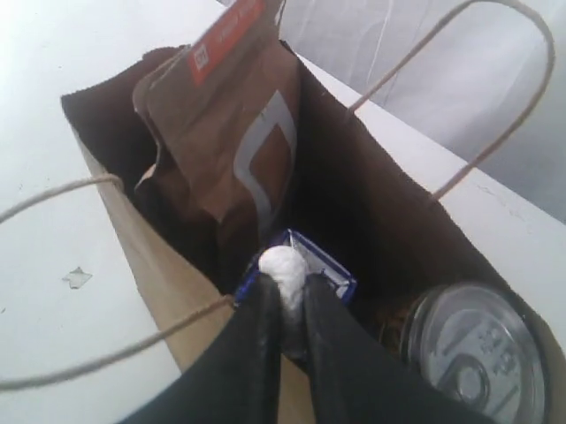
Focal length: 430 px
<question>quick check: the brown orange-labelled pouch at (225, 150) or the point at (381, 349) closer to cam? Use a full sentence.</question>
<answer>When the brown orange-labelled pouch at (225, 150) and the point at (381, 349) are compared by distance to the camera, the closer is the point at (381, 349).</answer>
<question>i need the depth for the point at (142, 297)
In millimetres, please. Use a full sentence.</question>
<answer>The estimated depth of the point at (142, 297) from the camera is 433 millimeters.</answer>
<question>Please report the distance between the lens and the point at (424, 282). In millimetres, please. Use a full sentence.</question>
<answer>The point at (424, 282) has a depth from the camera of 255 millimeters.</answer>
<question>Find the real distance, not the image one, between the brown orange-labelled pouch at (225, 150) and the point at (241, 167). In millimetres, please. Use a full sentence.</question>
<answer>The straight-line distance between the brown orange-labelled pouch at (225, 150) and the point at (241, 167) is 16 millimeters.</answer>
